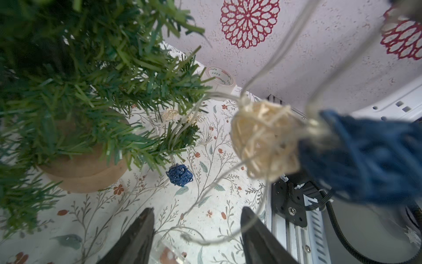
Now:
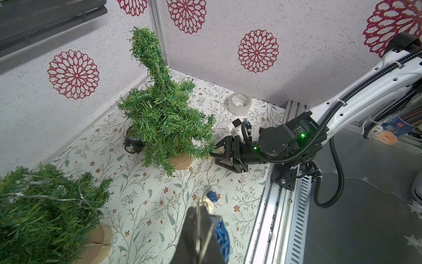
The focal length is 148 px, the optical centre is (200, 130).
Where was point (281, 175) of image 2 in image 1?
[286, 200]
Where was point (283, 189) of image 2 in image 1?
[292, 225]
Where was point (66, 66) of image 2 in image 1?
out of view
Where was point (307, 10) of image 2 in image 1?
out of view
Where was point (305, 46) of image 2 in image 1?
[313, 18]
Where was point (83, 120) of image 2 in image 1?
out of view
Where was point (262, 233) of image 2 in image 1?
out of view
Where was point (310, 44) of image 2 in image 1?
[320, 16]
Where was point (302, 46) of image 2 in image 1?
[308, 18]
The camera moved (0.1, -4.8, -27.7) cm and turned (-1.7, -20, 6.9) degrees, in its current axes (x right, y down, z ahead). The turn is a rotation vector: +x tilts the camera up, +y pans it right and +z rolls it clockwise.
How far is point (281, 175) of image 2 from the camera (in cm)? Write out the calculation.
Same point in image 1: (286, 200)
Lens distortion: small
Corrected for the turn = (286, 200) rotated by (1.7, 20, -6.9) degrees = (387, 200)
Parallax in x = 387 − 281 = 106 px
Pixels from centre = 387 − 200 = 187 px
Depth = (focal length × move right − pixels from centre × move ahead) ÷ parallax = (148 × 0.1 − 187 × (-27.7)) ÷ 106 = (14.8 − (-5179.9)) ÷ 106 = 5194.7 ÷ 106 = 49.0 cm
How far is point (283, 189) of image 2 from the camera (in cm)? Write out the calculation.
Same point in image 1: (292, 225)
Lens distortion: small, but non-square pixels can throw off triangulation
Depth ≈ 47.5 cm
